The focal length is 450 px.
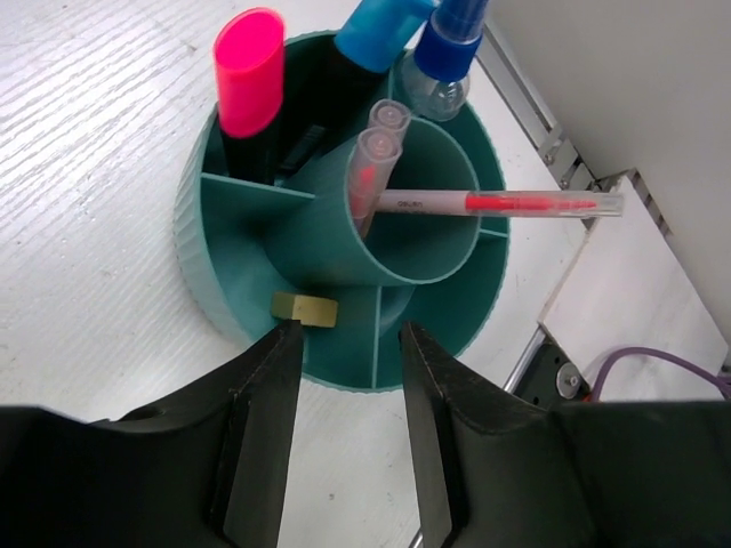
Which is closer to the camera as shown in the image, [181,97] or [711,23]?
[181,97]

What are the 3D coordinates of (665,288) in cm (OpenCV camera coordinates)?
(31.1, 0.8, 46.4)

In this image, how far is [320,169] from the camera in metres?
0.172

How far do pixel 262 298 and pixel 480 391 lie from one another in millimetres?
162

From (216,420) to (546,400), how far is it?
347mm

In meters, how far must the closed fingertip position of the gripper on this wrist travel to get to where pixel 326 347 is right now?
0.063

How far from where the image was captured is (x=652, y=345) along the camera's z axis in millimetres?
448

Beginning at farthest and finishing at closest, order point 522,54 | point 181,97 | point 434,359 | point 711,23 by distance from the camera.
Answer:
point 522,54 → point 711,23 → point 181,97 → point 434,359

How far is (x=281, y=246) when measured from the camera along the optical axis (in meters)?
0.210

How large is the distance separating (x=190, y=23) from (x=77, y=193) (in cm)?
11.0

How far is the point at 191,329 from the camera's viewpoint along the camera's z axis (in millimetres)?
235

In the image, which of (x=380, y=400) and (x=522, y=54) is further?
(x=522, y=54)

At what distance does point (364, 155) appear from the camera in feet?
0.441

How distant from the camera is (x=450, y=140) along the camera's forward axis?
0.174m

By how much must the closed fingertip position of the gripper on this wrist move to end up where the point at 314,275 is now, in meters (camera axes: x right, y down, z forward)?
(-0.019, -0.018, 0.056)

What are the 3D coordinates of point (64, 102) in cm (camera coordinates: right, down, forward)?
(-14.4, -8.4, 20.9)

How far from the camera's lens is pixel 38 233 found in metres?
0.202

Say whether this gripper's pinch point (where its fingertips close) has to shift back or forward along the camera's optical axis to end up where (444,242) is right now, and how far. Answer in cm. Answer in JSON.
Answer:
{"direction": "forward", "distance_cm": 3.9}

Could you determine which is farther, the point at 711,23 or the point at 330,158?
the point at 711,23

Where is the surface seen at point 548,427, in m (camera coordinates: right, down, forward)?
(0.014, 0.012, 0.035)

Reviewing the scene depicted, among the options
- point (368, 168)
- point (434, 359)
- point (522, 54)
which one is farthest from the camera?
point (522, 54)

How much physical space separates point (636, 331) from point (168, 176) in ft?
1.422

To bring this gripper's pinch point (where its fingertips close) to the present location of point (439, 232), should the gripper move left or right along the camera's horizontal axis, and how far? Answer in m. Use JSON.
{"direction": "right", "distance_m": 0.036}

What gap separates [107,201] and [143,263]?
1.33 inches

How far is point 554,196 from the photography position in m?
0.156

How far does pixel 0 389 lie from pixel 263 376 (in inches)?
6.81

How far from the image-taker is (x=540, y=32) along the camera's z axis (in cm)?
38.6
